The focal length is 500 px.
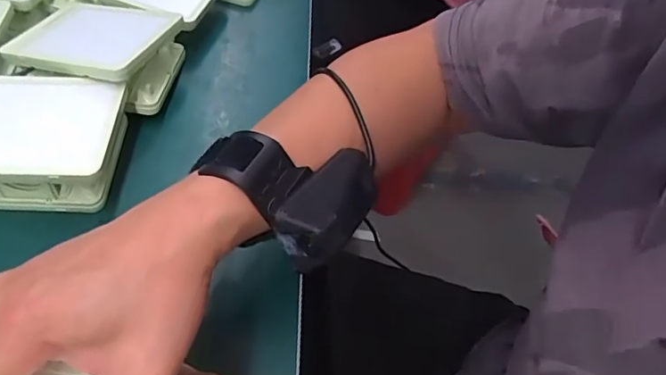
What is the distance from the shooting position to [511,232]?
1.268m

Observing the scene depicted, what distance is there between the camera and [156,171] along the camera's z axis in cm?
41.0

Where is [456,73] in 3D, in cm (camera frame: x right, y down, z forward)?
(7.5, -7.2, 31.9)

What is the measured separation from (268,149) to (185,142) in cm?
19.4

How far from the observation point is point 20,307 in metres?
0.196

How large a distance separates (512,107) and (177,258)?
20.9 centimetres

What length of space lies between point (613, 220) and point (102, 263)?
26.0 cm

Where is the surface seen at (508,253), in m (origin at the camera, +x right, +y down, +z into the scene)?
(0.406, 0.148, 1.282)

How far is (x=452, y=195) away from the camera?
1266 millimetres

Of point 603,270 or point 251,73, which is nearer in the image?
point 603,270

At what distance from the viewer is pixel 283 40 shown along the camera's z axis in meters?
0.526

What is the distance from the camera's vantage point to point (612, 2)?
25.8 cm

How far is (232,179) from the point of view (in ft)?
0.801

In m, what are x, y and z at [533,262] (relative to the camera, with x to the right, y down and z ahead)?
(0.457, 0.166, 1.269)

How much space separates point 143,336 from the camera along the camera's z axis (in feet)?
0.671

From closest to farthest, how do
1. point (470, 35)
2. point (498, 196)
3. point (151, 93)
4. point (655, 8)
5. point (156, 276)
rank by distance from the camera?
point (156, 276) → point (655, 8) → point (470, 35) → point (151, 93) → point (498, 196)

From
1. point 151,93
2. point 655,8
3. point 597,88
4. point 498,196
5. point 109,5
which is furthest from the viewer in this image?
point 498,196

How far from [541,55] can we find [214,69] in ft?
0.986

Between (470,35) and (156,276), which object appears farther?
(470,35)

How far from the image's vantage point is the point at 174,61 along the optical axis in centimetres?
45.2

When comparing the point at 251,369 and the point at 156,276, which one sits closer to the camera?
the point at 156,276

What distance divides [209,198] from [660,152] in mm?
222

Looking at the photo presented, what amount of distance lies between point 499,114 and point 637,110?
6.9 cm
